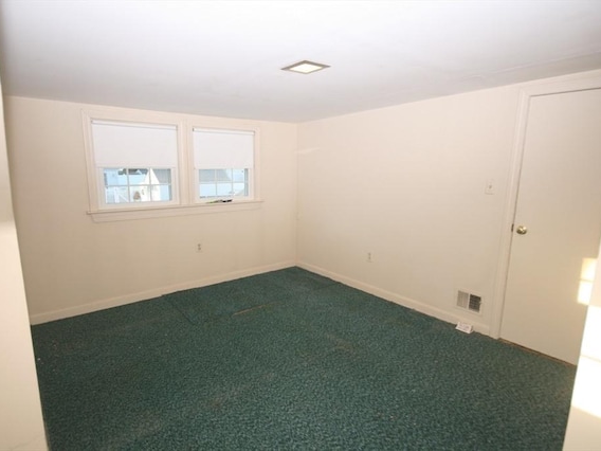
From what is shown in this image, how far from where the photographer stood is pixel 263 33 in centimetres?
167

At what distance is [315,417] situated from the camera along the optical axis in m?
2.05

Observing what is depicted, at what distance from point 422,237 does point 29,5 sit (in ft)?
11.0

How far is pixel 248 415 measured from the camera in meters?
2.05

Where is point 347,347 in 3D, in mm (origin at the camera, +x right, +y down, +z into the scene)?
(400, 1042, 2833)

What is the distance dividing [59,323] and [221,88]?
2751 millimetres

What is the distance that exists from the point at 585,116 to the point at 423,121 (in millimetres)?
1243

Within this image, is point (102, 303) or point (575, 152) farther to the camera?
point (102, 303)

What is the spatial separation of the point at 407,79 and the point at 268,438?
261cm

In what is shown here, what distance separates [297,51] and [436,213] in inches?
84.7

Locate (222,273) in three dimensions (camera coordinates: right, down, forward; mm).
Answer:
(-1047, 648, 4433)

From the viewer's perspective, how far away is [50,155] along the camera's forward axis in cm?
310

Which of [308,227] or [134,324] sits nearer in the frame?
[134,324]

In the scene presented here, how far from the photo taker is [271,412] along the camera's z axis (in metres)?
2.08

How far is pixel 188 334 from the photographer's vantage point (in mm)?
3029

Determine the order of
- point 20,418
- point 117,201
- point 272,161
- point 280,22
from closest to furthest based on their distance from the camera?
point 20,418
point 280,22
point 117,201
point 272,161

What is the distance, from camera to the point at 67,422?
1970 millimetres

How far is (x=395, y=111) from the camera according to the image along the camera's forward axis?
353cm

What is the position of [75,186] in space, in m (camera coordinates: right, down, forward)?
(-2.25, -0.39, 3.27)

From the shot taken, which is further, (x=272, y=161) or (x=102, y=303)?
(x=272, y=161)

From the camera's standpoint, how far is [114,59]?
79.2 inches

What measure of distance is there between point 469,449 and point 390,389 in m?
0.57

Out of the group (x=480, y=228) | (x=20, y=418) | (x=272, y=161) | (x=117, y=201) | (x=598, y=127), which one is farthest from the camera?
(x=272, y=161)
